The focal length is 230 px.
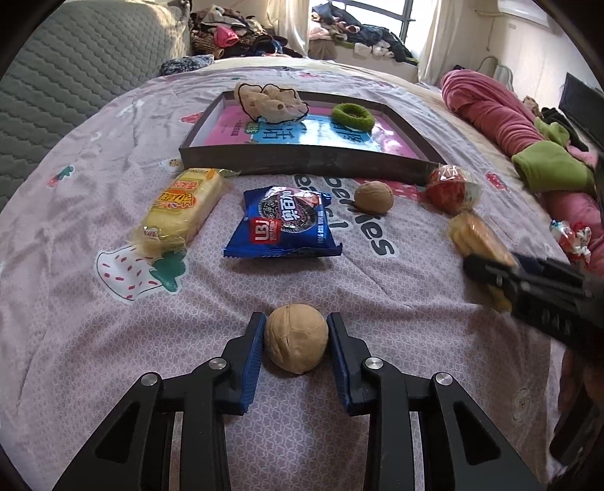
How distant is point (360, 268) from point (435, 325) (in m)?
0.063

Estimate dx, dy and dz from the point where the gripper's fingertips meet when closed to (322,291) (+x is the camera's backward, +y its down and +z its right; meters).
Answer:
(-0.007, -0.016, 0.014)

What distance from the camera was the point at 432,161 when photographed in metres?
0.255

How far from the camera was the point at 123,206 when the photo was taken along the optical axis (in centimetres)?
16.8

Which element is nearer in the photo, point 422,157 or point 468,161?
point 422,157

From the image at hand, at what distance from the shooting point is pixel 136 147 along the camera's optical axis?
240 mm

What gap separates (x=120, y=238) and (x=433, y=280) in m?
0.240

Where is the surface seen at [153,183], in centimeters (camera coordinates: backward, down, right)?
(-19.6, -7.7, -14.8)

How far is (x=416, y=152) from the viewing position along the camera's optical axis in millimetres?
283

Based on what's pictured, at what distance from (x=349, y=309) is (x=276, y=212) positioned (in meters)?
0.078

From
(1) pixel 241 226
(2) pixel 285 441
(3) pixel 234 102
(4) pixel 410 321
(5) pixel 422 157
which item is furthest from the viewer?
(3) pixel 234 102

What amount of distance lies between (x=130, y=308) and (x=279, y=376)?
0.320 ft

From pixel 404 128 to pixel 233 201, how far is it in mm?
308

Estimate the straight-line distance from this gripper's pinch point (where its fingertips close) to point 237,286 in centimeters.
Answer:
4.1

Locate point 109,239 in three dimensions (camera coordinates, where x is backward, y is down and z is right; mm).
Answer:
(-142, -16, -152)

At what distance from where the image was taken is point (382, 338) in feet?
0.388

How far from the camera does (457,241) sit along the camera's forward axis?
165 mm

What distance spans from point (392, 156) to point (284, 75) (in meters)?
0.548

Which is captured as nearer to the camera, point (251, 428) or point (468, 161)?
point (251, 428)

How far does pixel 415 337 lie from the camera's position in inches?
4.62

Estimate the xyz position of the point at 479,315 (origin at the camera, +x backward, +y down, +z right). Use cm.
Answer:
(-12.5, 4.0, 12.9)

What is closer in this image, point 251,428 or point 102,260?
point 251,428

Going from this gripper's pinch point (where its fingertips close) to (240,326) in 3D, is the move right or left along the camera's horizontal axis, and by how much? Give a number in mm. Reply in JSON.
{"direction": "left", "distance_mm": 31}

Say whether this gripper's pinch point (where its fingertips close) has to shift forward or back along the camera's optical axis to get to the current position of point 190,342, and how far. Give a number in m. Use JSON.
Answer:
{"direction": "back", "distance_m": 0.021}

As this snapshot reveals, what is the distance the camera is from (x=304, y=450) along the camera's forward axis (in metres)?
0.079

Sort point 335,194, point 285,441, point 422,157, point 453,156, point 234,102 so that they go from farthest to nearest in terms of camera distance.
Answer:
point 234,102 → point 453,156 → point 422,157 → point 335,194 → point 285,441

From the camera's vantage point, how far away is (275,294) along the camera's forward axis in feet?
0.439
